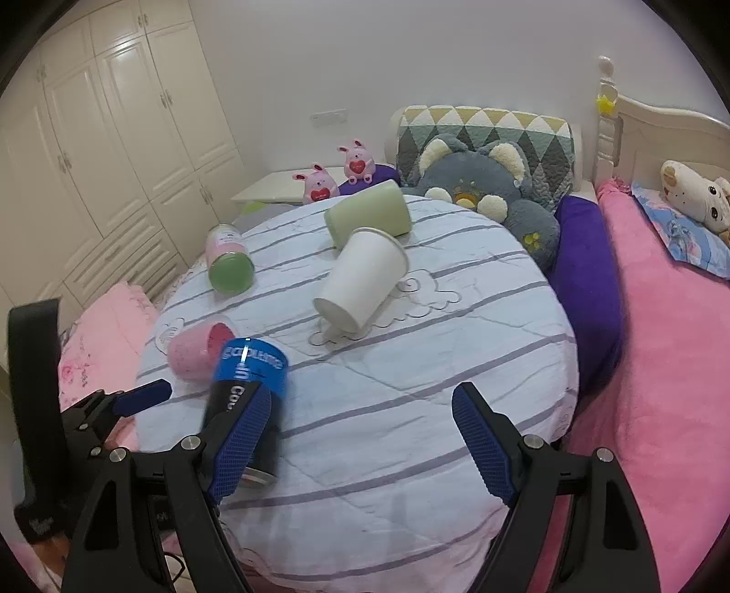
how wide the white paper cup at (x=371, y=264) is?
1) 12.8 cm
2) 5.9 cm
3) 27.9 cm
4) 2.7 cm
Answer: 2)
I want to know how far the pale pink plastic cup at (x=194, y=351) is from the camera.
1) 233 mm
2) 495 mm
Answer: 1)
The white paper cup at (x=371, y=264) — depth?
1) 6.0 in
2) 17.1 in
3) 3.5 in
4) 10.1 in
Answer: 4)
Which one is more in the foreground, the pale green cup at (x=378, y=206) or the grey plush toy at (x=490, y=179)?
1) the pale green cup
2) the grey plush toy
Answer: 1)
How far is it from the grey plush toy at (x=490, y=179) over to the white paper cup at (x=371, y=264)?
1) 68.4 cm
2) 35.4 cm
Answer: 1)
